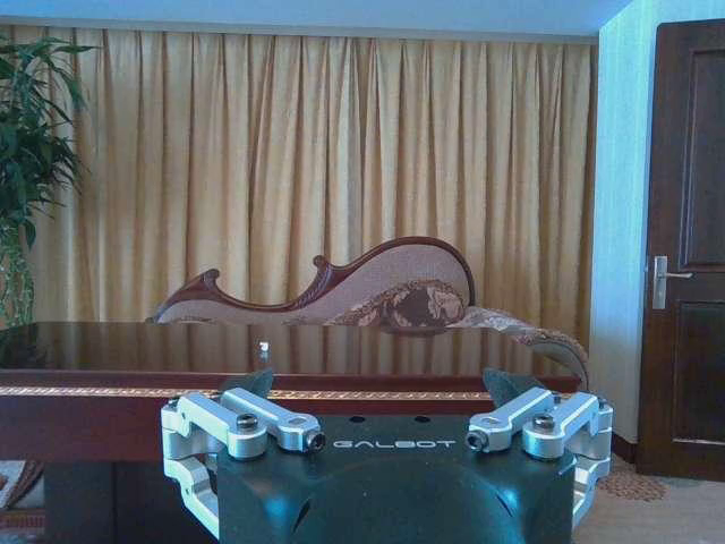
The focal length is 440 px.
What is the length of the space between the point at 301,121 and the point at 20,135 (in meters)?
1.473

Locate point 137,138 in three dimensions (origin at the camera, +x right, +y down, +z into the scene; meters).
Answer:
(-1.384, -0.852, 2.763)

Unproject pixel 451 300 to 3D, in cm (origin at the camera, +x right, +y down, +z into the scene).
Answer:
(43.6, 12.4, 207.7)

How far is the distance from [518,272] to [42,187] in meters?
2.810

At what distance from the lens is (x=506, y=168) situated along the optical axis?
288.5 cm

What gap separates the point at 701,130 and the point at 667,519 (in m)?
1.613

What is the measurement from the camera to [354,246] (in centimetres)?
281.9

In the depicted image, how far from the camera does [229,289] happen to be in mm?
2809

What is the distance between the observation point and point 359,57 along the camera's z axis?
2.819m

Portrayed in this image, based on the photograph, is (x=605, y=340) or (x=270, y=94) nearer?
(x=605, y=340)

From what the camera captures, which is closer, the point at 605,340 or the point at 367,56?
the point at 605,340

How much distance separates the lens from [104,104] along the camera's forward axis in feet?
8.997

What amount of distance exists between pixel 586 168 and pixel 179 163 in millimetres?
2628

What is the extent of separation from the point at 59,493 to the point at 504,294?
254.9 cm

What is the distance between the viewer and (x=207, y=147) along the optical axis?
110.08 inches

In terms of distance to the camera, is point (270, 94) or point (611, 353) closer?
point (611, 353)

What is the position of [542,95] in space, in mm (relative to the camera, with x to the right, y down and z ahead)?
(1200, -1167, 2876)

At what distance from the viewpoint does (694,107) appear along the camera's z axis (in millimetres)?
1918

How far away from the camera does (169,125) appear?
277.1 centimetres

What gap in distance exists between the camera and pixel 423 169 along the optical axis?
286.9cm

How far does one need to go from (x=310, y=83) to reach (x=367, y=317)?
5.366 feet
